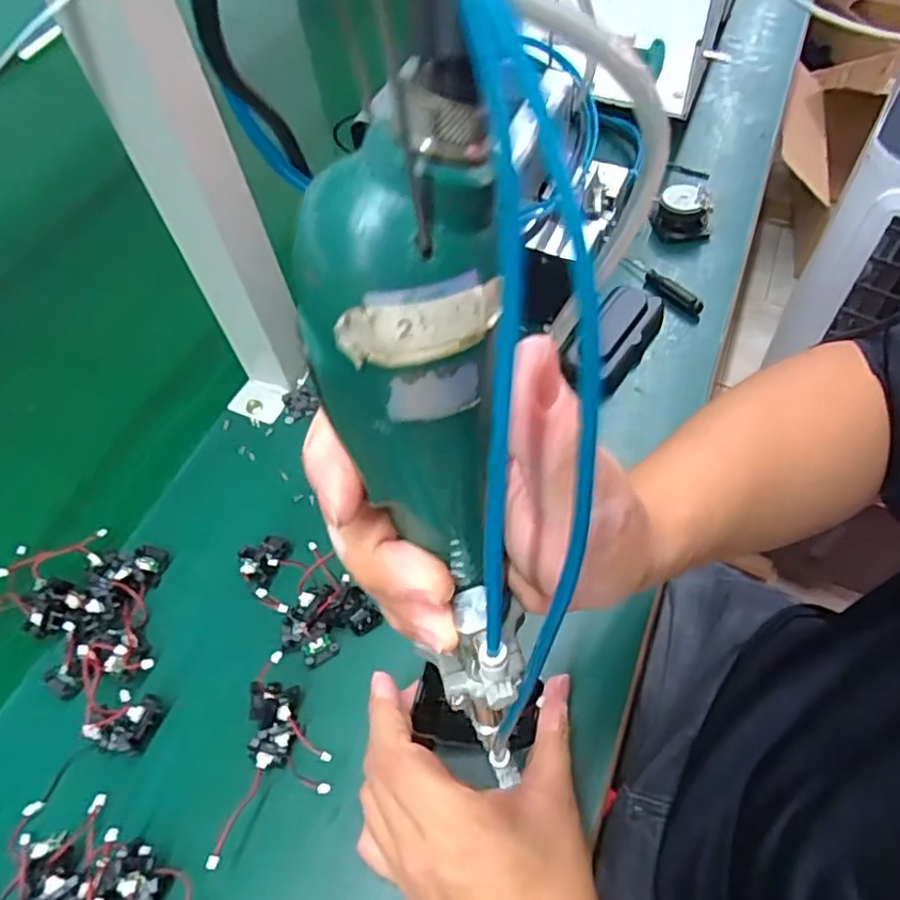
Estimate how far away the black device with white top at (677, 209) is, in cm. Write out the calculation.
Edge pixels: (653, 213), (711, 213)
Real span: about 5.5 cm
Apparent span = 711 - 653 = 58 px
Focal length: about 660 px
Distance from the camera = focal length * real span / apparent span = 660 * 5.5 / 58 = 62.6 cm
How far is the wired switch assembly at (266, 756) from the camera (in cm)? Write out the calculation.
Edge pixels: (270, 659), (217, 869)
Real span: about 12.2 cm
Apparent span = sqrt((270 - 217)^2 + (869 - 659)^2) = 217 px
Distance from the camera = focal length * real span / apparent span = 660 * 12.2 / 217 = 37.1 cm
